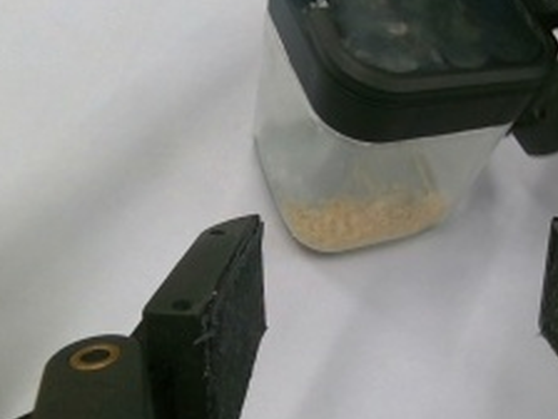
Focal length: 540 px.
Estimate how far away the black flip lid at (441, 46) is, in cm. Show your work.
Physical span ~ 8.3 cm
Endpoints: (285, 46), (556, 46)
Span in the image = 556 - 285 = 271 px
Distance from the camera = focal length * physical span / span in the image = 540 * 8.3 / 271 = 16.5 cm
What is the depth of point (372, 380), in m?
0.188
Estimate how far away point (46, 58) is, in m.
0.226
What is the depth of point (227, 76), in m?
0.244
